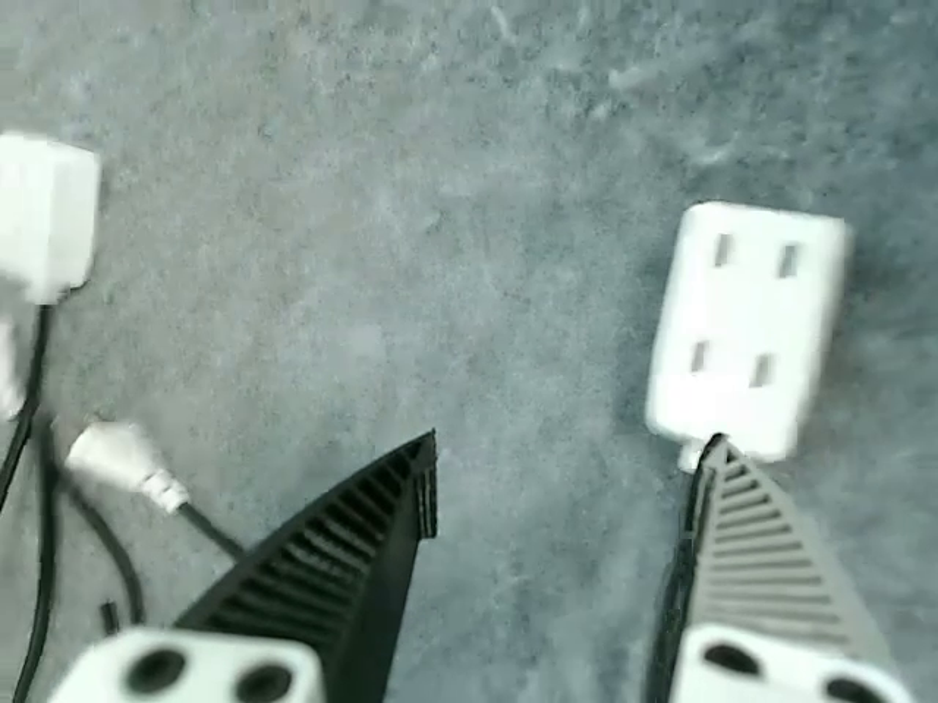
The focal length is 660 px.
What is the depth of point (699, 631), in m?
0.076
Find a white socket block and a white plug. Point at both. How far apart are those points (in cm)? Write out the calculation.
White socket block: pixel (50, 179), depth ≈ 21.6 cm
White plug: pixel (112, 453), depth ≈ 24.1 cm
Difference across the image ≈ 9.3 cm
Depth difference = 24.1 - 21.6 = 2.5 cm
Straight-line distance = √(difference across the image² + depth difference²) = √(9.3² + 2.5²) = 9.6 cm
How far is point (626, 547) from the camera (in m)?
0.163
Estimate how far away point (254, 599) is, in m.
0.085
